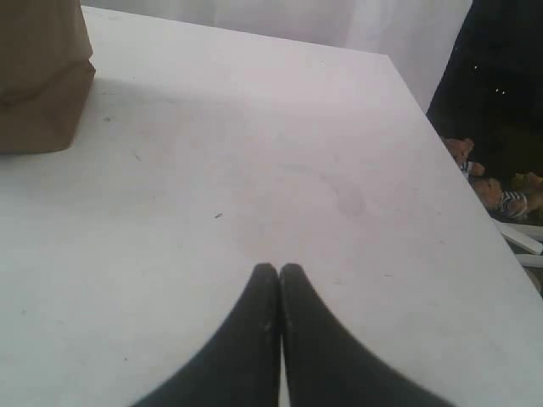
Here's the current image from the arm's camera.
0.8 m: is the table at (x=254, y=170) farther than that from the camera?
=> nope
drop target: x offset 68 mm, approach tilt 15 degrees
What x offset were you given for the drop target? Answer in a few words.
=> 68 mm
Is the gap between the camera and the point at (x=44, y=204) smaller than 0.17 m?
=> nope
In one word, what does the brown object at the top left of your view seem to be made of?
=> Cardboard
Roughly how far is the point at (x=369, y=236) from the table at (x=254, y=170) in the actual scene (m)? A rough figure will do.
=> around 0.12 m
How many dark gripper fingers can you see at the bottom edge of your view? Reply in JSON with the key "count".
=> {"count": 2}
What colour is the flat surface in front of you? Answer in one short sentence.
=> The surface is white.
